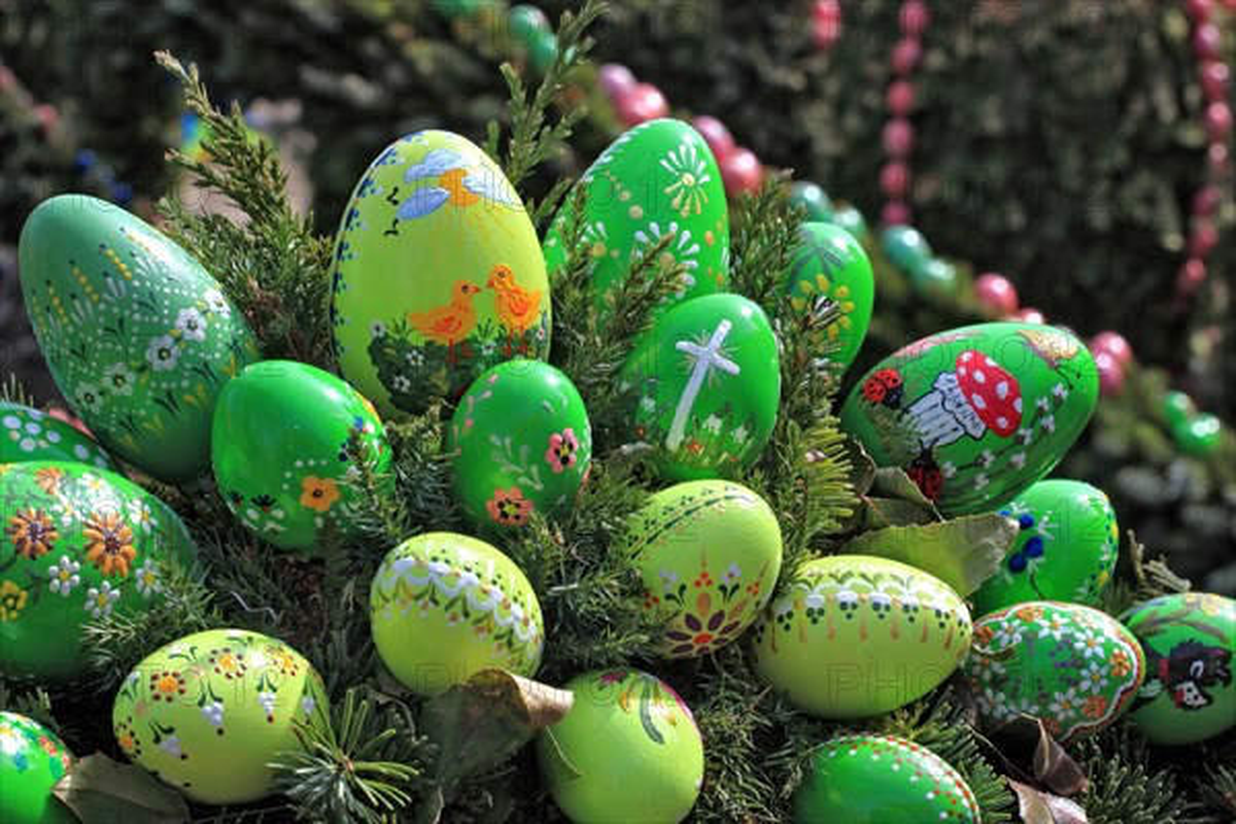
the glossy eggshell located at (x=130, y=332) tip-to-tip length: 8.6 cm
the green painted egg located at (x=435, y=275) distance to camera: 63.9 cm
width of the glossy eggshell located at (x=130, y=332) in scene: 5.2 cm
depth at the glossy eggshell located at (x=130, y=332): 62.7 cm
